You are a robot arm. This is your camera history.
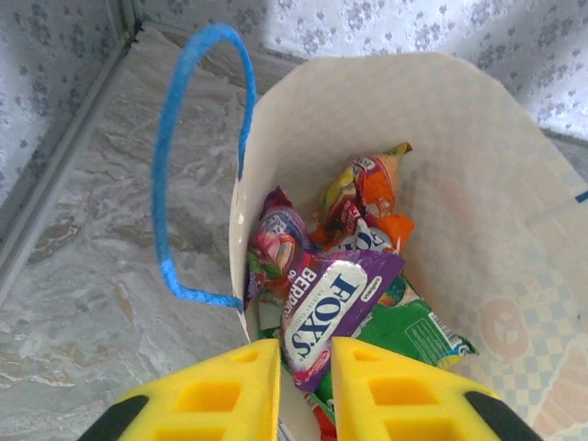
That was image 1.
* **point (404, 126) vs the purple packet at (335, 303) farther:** Point (404, 126)
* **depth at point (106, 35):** 0.583 m
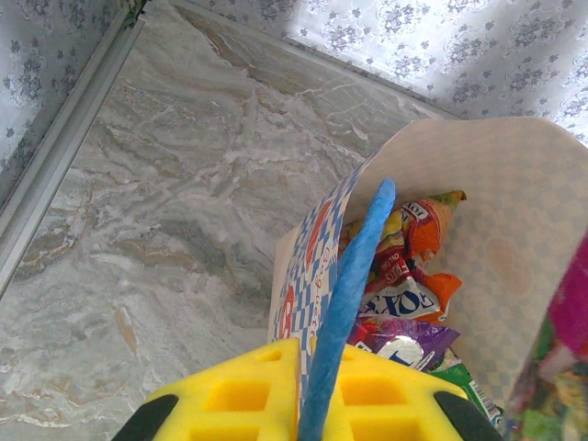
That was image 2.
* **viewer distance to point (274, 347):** 0.082 m
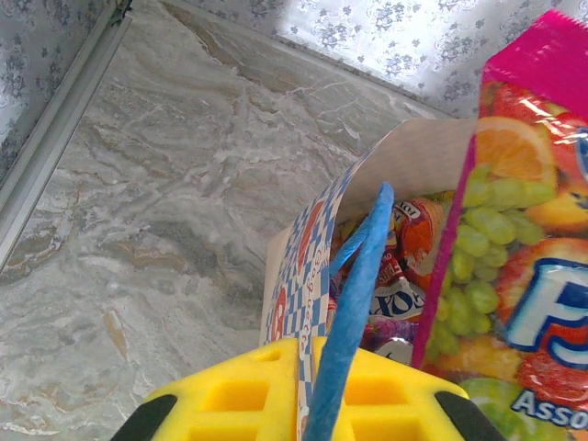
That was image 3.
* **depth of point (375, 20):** 0.518 m
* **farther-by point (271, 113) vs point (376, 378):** 0.434 m
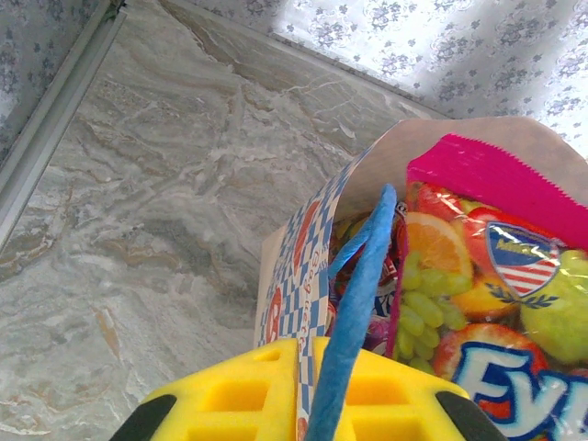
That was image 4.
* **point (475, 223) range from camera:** 0.140 m
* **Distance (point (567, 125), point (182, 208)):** 0.669 m
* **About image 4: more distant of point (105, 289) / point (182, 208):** Point (182, 208)
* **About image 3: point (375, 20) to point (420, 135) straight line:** 0.366 m
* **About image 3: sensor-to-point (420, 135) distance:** 0.238 m
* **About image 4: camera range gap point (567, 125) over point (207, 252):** 0.227 m
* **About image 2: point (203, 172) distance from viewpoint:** 0.441 m
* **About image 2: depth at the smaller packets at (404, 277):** 0.297 m
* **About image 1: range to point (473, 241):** 0.327 m
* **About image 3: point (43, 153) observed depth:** 0.398 m
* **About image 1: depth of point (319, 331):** 0.282 m
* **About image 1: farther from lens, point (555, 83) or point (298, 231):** Point (555, 83)
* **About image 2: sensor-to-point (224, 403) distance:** 0.071 m
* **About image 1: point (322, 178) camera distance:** 0.391 m
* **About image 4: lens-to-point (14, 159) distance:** 0.393 m
